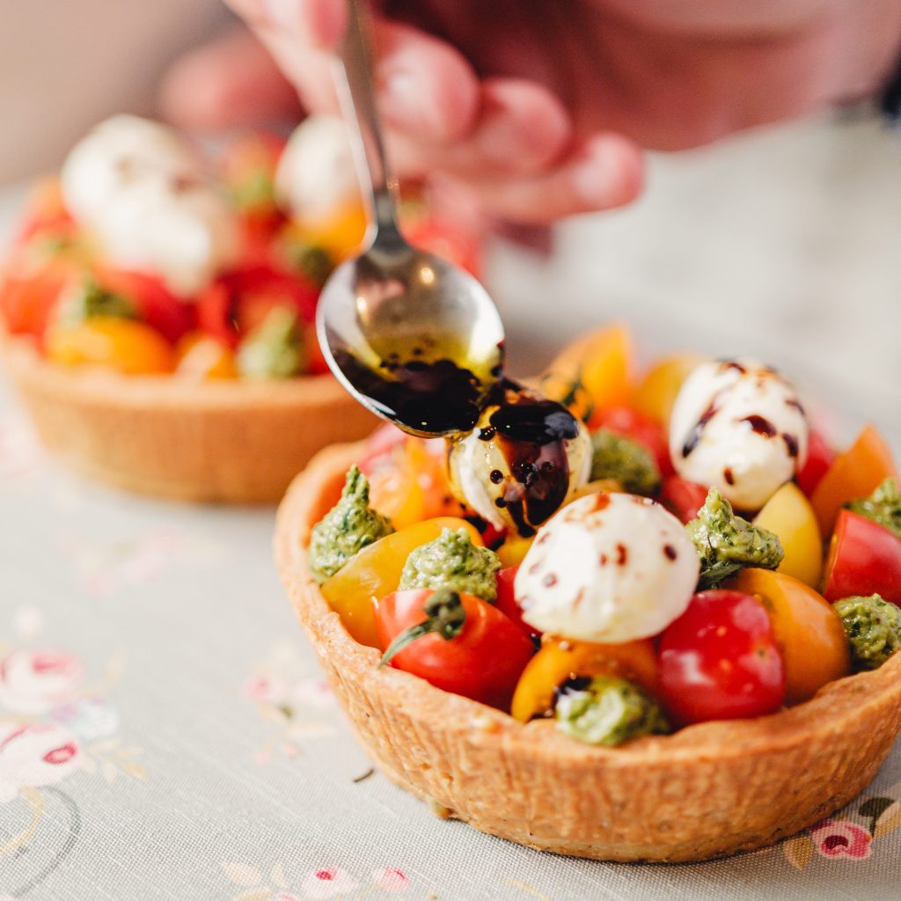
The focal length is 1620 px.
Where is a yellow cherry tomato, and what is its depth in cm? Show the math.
Position in the image: (381, 574)
Endpoints: (338, 613), (453, 516)
Size in pixels = sqrt((453 - 338)^2 + (613 - 516)^2) = 150 px
True size: about 2.4 cm
Distance from the camera = focal length * true size / size in pixels = 1620 * 2.4 / 150 = 25.9 cm
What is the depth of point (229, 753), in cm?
27.6
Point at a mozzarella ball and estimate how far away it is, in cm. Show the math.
Position in the image: (608, 569)
Endpoints: (516, 593), (695, 550)
Size in pixels = sqrt((695 - 516)^2 + (593 - 550)^2) = 184 px
True size: about 2.6 cm
Distance from the camera = focal length * true size / size in pixels = 1620 * 2.6 / 184 = 22.9 cm
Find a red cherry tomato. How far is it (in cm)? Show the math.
Position in the image: (460, 655)
Endpoints: (376, 613), (520, 673)
Size in pixels = sqrt((520 - 376)^2 + (673 - 613)^2) = 156 px
True size: about 2.3 cm
Distance from the camera = focal length * true size / size in pixels = 1620 * 2.3 / 156 = 23.9 cm
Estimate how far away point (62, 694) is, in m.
0.290
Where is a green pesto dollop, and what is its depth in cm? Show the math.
Position in the image: (608, 712)
Endpoints: (556, 708), (665, 718)
Size in pixels = sqrt((665 - 556)^2 + (718 - 708)^2) = 109 px
True size: about 1.5 cm
Distance from the camera = focal length * true size / size in pixels = 1620 * 1.5 / 109 = 22.3 cm
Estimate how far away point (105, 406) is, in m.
0.339
